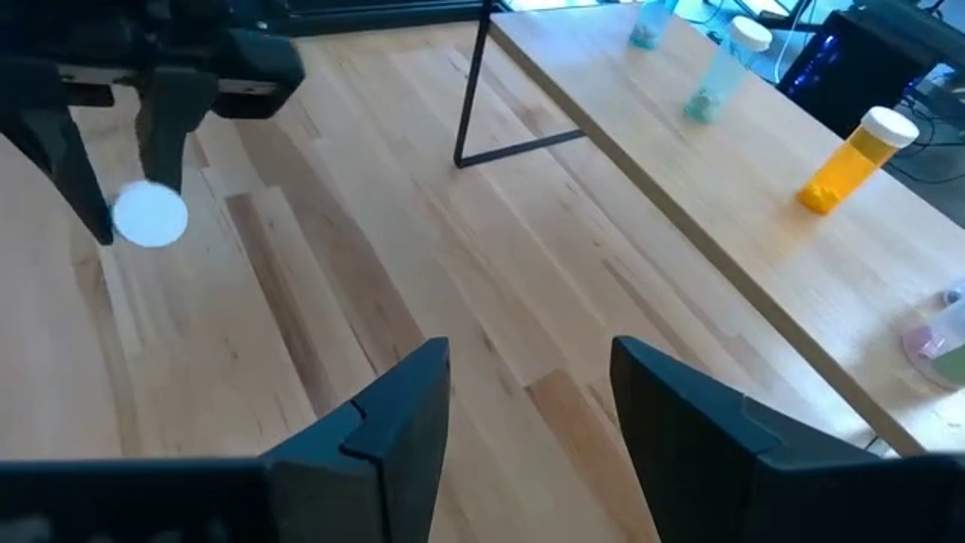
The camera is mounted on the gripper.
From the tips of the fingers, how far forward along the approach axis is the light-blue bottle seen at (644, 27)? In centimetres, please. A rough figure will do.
The light-blue bottle seen at (644, 27) is 33 cm ahead.
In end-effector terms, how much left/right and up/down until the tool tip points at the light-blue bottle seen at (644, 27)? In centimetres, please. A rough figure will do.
I'd say 11 cm to the right and 10 cm up.
